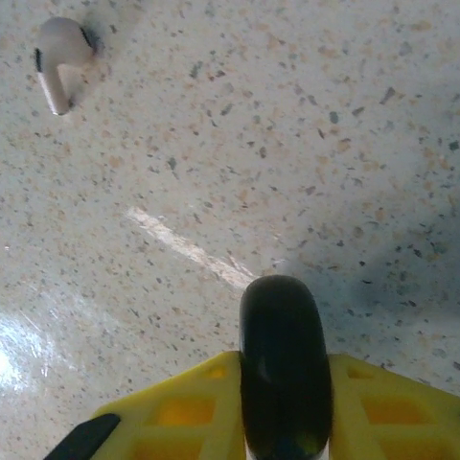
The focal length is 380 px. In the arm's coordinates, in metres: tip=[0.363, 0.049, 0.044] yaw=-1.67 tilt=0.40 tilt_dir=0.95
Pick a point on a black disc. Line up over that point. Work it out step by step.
Black disc: at (281, 336)
Spot straight below the gripper: (287, 373)
Error right in the picture ~ 0.001 m
Error up in the picture ~ 0.015 m
Picture right, in the arm's axes = (cos(yaw), sin(yaw)) = (cos(-1.67), sin(-1.67)) = (-0.099, -0.995)
Picture up, in the arm's axes = (-sin(yaw), cos(yaw)) = (0.995, -0.099)
Move = error right * picture right + error up * picture up = 0.001 * (-0.099, -0.995) + 0.015 * (0.995, -0.099) = (0.015, -0.002) m
New position = tip + move = (0.363, 0.049) + (0.015, -0.002) = (0.378, 0.047) m
Length of the move = sqrt(0.015**2 + (-0.002)**2) = 0.015 m
Lined up before the move (within 0.02 m)? 0.015 < 0.02, so yes
